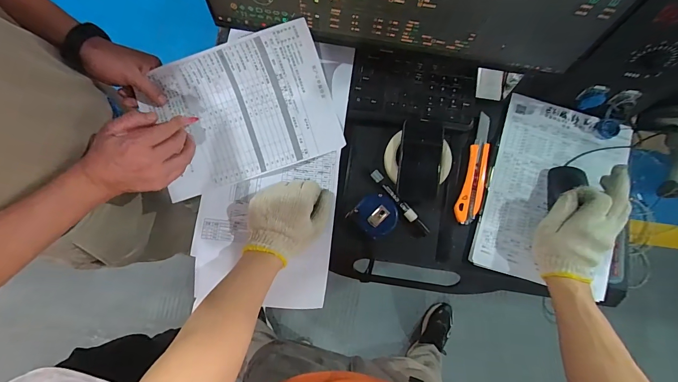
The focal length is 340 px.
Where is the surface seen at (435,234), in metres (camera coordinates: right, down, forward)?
(0.156, 0.070, 0.546)

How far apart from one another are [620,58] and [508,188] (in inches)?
8.97

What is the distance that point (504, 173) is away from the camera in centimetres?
55.8

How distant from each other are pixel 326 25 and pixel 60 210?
0.43 m

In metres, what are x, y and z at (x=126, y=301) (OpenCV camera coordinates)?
(-0.861, 0.444, 1.368)

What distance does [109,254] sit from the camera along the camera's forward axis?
1.945 feet

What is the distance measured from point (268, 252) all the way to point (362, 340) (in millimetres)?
1023

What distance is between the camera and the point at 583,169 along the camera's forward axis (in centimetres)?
55.7

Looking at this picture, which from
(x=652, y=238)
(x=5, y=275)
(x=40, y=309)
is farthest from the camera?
(x=652, y=238)

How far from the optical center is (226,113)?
55.1cm

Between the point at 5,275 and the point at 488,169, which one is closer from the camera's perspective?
the point at 5,275

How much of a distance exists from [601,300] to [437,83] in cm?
43.4

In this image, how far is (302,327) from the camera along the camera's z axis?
4.491 feet

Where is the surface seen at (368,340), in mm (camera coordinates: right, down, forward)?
(119, 597, 1353)

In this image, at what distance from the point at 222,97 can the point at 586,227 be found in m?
0.57

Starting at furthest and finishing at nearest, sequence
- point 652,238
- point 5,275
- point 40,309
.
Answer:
point 652,238 → point 40,309 → point 5,275

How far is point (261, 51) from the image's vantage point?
0.52 meters

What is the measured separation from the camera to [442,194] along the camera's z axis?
1.807 feet

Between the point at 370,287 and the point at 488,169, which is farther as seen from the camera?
the point at 370,287

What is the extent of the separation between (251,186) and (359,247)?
201 millimetres

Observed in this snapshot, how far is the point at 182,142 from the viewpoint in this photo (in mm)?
495

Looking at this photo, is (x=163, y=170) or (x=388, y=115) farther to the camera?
(x=388, y=115)

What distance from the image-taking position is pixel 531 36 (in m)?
0.45
